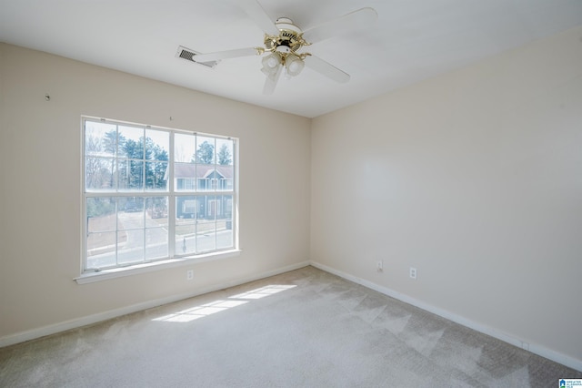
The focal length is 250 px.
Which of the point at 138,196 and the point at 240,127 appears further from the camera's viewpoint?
the point at 240,127

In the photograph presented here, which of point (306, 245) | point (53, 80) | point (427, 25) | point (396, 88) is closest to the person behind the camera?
point (427, 25)

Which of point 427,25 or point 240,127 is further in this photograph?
point 240,127

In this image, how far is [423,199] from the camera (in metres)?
2.84

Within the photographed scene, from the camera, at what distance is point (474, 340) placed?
7.34ft

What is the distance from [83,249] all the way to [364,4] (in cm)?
326

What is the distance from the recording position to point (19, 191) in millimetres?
2188

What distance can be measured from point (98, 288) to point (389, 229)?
10.9ft

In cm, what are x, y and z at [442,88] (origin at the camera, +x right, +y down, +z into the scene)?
(161, -112, 265)

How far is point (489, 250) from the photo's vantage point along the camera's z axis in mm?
2342

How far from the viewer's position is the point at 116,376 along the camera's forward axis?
1796mm

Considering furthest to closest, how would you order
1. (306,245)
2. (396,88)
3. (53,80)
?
(306,245) > (396,88) > (53,80)

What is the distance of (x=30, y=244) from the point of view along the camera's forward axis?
2.24m

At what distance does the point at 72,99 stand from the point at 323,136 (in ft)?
10.4

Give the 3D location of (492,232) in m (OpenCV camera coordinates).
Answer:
(1.88, 0.36, 2.33)

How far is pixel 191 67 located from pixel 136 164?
1.23m

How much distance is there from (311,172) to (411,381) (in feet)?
10.3

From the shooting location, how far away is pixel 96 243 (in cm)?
260

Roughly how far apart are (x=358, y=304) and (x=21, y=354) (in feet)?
10.2

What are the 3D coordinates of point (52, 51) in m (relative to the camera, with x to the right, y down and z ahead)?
(-2.16, -1.29, 2.25)

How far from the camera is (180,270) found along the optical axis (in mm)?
3039

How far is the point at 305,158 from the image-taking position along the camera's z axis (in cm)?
428

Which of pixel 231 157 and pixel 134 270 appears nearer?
pixel 134 270
